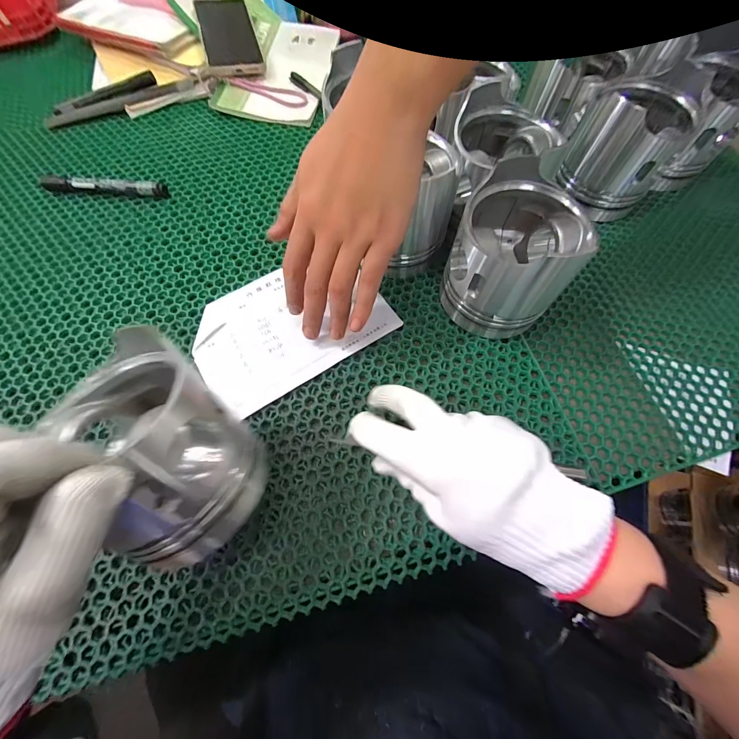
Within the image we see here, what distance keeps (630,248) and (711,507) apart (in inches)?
22.37

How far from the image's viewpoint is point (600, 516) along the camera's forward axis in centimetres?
18.3

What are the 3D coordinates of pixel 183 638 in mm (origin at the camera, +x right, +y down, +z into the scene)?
(-131, 189, 230)

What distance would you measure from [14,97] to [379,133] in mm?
624

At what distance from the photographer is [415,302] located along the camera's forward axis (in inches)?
13.34

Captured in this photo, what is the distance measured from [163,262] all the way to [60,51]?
483mm

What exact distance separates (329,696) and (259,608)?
14.0 cm

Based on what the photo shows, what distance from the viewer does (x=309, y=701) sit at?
0.962 ft

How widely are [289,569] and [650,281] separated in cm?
44.6

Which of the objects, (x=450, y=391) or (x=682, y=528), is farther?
(x=682, y=528)

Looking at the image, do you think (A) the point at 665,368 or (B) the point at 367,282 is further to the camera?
(A) the point at 665,368

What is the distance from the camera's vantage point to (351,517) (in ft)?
0.855

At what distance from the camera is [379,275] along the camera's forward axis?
255 millimetres

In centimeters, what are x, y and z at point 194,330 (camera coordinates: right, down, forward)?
(-17.5, -3.8, 32.5)

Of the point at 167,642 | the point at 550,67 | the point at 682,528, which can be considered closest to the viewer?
the point at 167,642

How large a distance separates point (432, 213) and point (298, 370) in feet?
0.611

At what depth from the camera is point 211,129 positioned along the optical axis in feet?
1.482

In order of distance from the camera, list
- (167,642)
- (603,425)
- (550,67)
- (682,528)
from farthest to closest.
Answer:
(682,528) → (550,67) → (603,425) → (167,642)

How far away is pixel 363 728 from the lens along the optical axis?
0.887ft

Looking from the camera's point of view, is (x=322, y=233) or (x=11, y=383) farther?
(x=11, y=383)

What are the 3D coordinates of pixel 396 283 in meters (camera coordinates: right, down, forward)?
(0.028, -0.091, 0.347)

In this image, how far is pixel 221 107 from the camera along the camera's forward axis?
17.82 inches

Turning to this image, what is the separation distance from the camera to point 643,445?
282 mm
